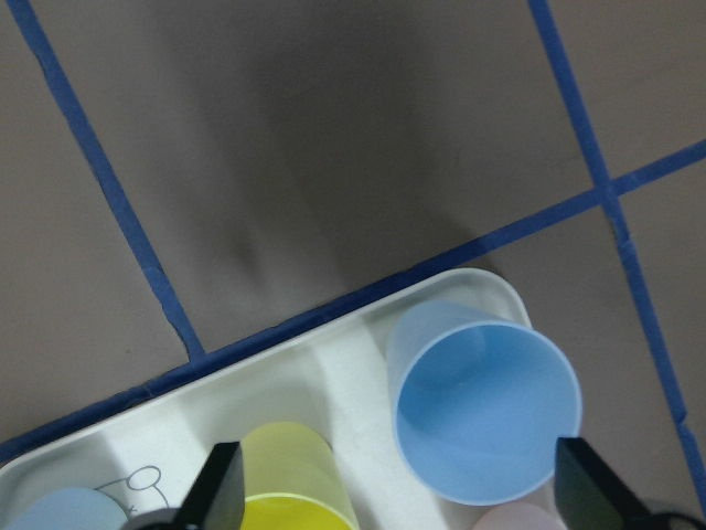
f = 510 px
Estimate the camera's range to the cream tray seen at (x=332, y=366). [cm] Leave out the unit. 26.6
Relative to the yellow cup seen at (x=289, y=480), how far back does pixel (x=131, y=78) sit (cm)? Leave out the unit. 3.4
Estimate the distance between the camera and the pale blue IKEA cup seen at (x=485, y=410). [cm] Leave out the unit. 24.8
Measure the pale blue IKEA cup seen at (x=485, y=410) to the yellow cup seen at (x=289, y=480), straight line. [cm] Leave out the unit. 10.1
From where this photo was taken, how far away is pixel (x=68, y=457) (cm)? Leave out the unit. 25.6
